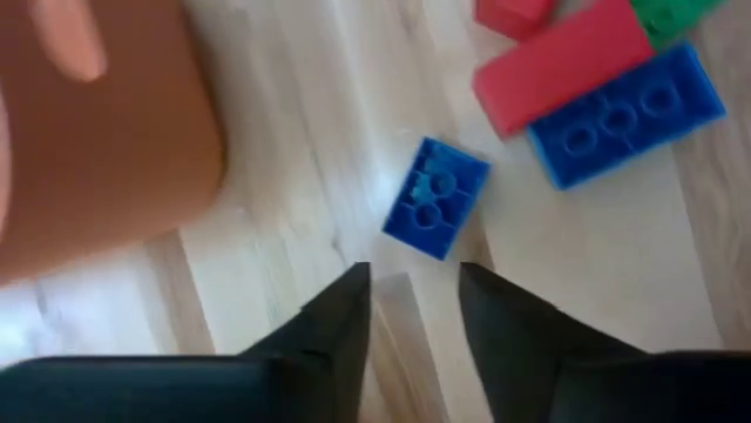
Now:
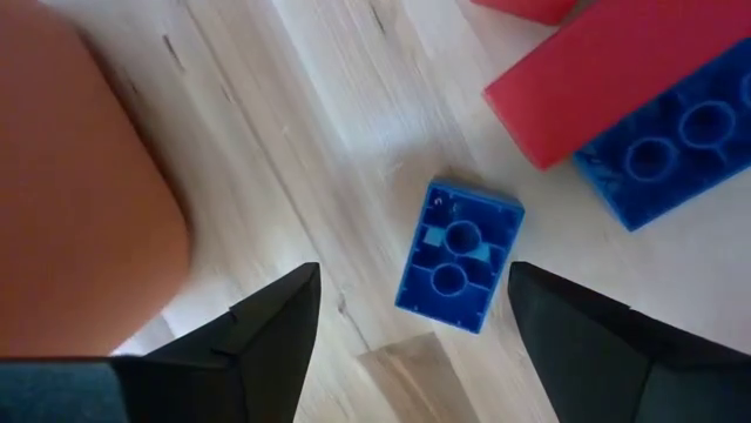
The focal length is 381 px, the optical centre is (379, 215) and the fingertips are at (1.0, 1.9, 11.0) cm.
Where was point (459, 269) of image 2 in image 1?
[435, 208]
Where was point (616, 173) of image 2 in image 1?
[556, 146]
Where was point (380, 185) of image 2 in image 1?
[385, 144]
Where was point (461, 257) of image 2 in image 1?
[438, 199]
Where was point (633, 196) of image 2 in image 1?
[566, 165]
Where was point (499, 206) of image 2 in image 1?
[471, 160]
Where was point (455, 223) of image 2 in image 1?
[437, 171]
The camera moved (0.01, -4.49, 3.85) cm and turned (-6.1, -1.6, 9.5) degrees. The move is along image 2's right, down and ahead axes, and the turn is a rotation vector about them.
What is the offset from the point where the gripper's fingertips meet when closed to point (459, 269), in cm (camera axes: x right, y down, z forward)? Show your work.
Same point in image 1: (435, 208)
Lens distortion: small
Corrected for the turn = (435, 208) rotated by (6.1, 1.6, -9.5) degrees = (441, 157)
Parallax in y = 157 - 269 = -112 px
Pixels from centre = 157 - 215 = -58 px
Depth = (focal length * move down - pixels from centre * move ahead) / parallax = (381 * (-4.49) - (-58) * 3.85) / (-112) = (-1710.69 - (-223.3)) / (-112) = -1487.39 / (-112) = 13.3 cm
Right of the camera = (x - centre x) * depth / focal length = (459 - 379) * 13.3 / 381 = 2.8 cm
Down from the camera = (y - centre y) * depth / focal length = (269 - 215) * 13.3 / 381 = 1.9 cm
Offset = (right, down, depth) - fingertips = (2.8, 1.9, 13.3) - (1.0, 1.9, 11.0) = (1.8, 0.0, 2.3) cm
Would the fingertips close on that exact spot? no
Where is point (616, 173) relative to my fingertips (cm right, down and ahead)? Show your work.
Same point in image 1: (556, 146)
Lens distortion: small
Corrected for the turn = (556, 146) rotated by (6.1, 1.6, -9.5) degrees = (557, 71)
Parallax in y = 71 - 173 = -102 px
Pixels from centre = 71 - 215 = -144 px
Depth = (focal length * move down - pixels from centre * move ahead) / parallax = (381 * (-4.49) - (-144) * 3.85) / (-102) = (-1710.69 - (-554.4)) / (-102) = -1156.29 / (-102) = 11.3 cm
Right of the camera = (x - centre x) * depth / focal length = (616 - 379) * 11.3 / 381 = 7.0 cm
Down from the camera = (y - centre y) * depth / focal length = (173 - 215) * 11.3 / 381 = -1.2 cm
Offset = (right, down, depth) - fingertips = (7.0, -1.2, 11.3) - (1.0, 1.9, 11.0) = (6.0, -3.1, 0.3) cm
Would the fingertips close on that exact spot? no
